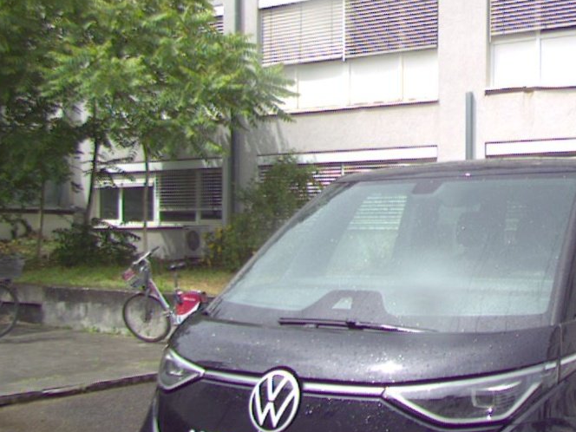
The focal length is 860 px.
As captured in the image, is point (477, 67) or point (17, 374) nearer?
point (17, 374)

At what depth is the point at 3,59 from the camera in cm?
1428

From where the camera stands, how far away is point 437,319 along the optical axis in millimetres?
3023

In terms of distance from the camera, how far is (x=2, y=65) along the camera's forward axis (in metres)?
14.3

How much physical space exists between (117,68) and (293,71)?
5256 mm

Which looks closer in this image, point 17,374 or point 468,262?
point 468,262

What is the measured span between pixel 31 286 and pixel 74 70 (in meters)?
3.04

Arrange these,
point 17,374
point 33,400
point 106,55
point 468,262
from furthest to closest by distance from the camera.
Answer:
point 106,55
point 17,374
point 33,400
point 468,262

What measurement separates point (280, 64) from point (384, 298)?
11345 millimetres

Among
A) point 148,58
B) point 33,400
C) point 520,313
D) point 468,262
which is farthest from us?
point 148,58

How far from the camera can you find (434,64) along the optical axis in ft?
50.1

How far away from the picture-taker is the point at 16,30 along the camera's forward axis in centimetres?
1417

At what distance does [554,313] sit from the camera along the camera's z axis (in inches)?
113

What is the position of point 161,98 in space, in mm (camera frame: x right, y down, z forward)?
(-1844, -1713, 13674)

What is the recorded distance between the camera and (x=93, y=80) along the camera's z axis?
12948mm

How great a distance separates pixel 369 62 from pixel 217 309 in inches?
510

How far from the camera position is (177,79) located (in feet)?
45.1

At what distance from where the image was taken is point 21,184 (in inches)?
631

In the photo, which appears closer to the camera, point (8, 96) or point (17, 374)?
point (17, 374)

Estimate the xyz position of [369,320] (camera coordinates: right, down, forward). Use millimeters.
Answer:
(307, 369, 3152)

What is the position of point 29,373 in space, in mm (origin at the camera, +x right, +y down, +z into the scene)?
(-2468, 1498, 8970)

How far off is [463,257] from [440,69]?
10.5 m

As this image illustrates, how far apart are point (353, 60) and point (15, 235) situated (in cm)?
869
